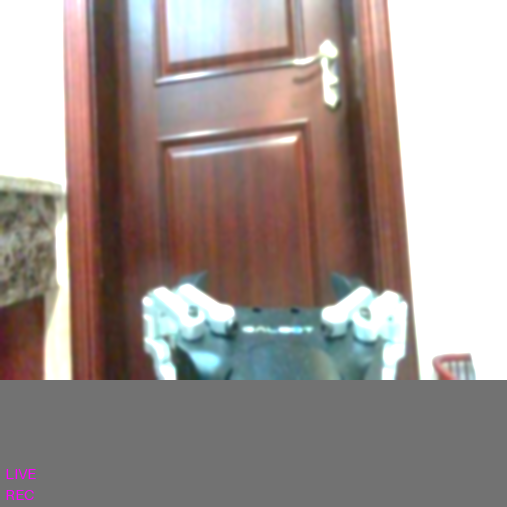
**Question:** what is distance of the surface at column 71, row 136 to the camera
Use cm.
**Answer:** 66.3 cm

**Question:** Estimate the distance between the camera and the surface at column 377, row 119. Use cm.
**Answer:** 62.9 cm

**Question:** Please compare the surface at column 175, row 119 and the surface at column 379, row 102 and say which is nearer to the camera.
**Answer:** the surface at column 379, row 102

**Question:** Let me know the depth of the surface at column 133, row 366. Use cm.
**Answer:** 74.8 cm

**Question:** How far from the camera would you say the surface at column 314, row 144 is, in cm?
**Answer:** 74.6 cm

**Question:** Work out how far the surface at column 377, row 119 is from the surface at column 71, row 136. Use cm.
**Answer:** 77.8 cm

